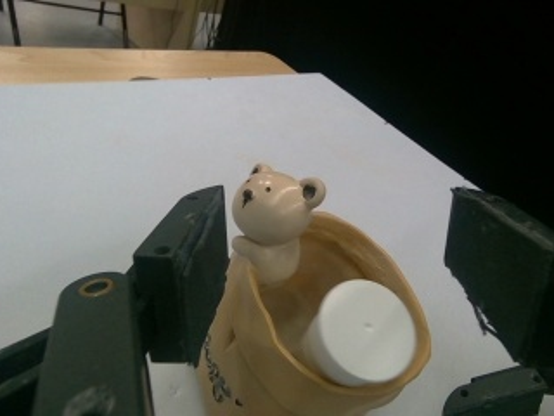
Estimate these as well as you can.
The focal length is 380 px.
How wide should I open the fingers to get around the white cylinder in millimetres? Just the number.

27

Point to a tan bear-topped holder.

column 251, row 359

